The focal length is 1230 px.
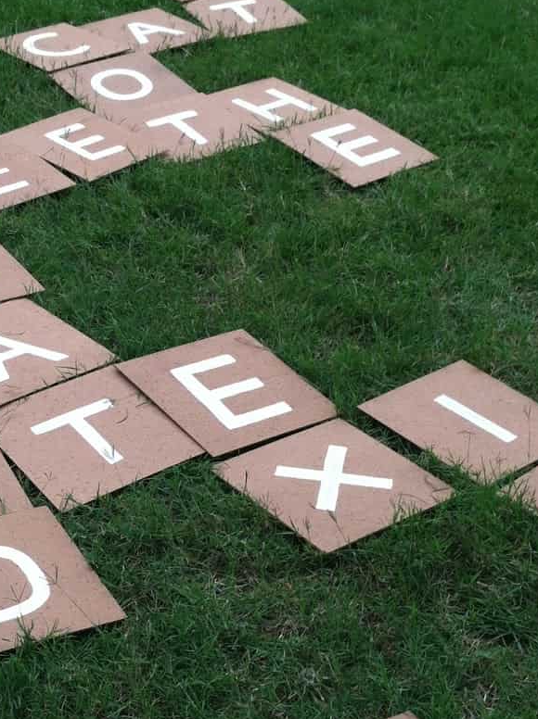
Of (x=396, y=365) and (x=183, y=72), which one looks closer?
(x=396, y=365)

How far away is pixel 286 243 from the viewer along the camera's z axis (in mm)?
4179

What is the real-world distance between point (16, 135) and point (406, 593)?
2652 mm

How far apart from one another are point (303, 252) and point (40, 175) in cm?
104

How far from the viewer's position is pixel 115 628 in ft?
9.01

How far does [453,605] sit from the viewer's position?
287 cm

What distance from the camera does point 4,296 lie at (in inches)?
151

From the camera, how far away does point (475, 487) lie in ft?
10.4

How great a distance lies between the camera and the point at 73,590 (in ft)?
9.19

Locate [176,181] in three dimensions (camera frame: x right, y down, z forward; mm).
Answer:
(-334, -642, 4459)

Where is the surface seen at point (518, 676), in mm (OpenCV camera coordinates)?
(544, 696, 2695)

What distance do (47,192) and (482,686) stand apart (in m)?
2.47

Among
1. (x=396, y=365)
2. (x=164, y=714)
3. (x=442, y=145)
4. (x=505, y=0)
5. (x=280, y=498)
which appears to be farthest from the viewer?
(x=505, y=0)

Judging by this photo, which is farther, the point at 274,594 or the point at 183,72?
the point at 183,72

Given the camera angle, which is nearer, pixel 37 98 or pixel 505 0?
pixel 37 98

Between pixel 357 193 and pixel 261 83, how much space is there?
97 cm

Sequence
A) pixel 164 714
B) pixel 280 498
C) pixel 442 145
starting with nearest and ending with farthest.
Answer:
pixel 164 714 < pixel 280 498 < pixel 442 145

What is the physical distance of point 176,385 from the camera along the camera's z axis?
11.4 feet

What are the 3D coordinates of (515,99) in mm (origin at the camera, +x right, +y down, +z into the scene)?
(1033, -1093, 5310)

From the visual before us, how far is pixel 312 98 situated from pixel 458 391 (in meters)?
1.99

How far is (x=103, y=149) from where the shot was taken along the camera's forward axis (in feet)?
15.2

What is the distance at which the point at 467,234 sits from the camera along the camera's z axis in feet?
14.2

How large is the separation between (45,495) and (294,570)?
0.67 meters
